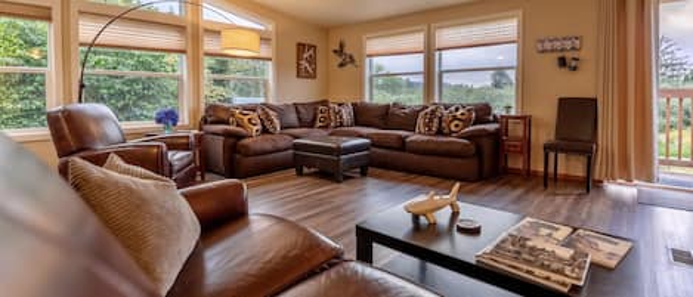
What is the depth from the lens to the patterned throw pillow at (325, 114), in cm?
582.8
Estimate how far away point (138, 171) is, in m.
1.40
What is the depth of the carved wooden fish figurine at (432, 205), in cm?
193.0
